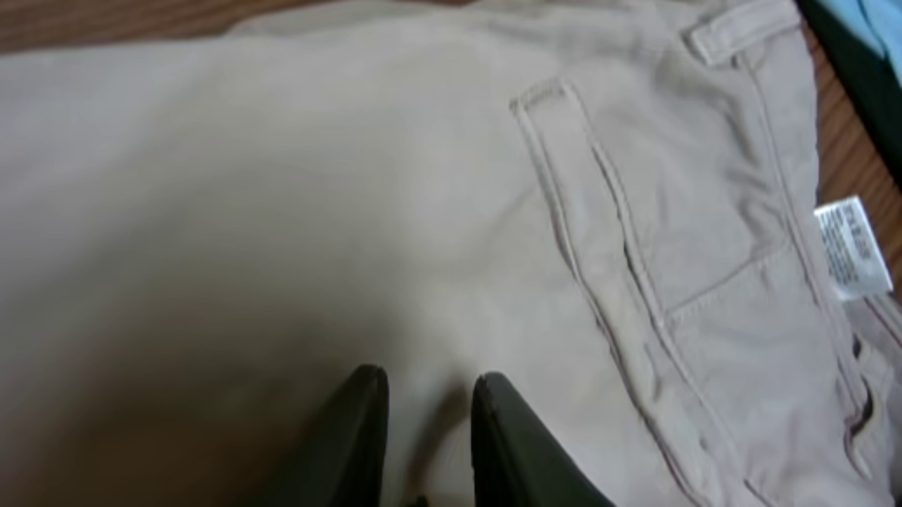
Turn this picture through a half turn: is the small white tag at column 859, row 271 then on the left or right of it?
left
Which border of the frame, right or left, lies furthest from the small white tag at column 859, row 271?
left
